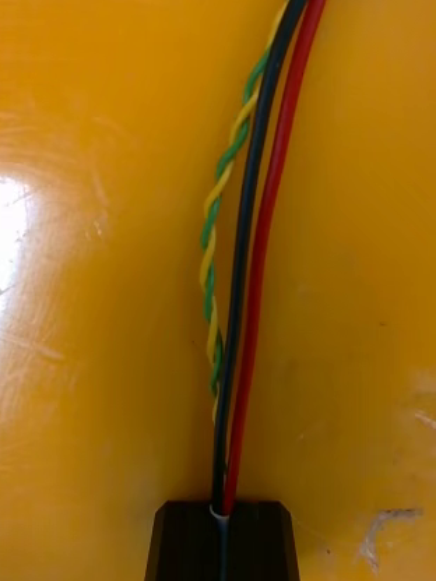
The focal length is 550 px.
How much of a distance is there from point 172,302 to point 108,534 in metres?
0.048

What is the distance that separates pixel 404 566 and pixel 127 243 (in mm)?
79

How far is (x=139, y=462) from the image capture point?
0.314ft

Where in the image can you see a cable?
(252,183)

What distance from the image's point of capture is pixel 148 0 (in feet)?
0.211

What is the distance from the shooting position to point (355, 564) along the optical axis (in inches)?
4.12

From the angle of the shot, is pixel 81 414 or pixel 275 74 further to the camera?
pixel 81 414

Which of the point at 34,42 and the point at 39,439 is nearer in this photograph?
the point at 34,42

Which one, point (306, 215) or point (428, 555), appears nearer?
point (306, 215)

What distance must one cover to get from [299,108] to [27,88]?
35 millimetres

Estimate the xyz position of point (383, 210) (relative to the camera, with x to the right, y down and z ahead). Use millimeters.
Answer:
(23, -11, 76)

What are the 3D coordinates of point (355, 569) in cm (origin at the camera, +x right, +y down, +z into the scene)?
(2.6, 5.1, 10.5)

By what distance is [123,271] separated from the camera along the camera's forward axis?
81 mm

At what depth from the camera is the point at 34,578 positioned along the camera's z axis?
4.25 inches

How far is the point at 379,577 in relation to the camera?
0.106 metres

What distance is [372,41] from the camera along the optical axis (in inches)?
2.60

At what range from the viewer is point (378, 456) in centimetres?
9.4

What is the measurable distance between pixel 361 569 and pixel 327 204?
0.232ft
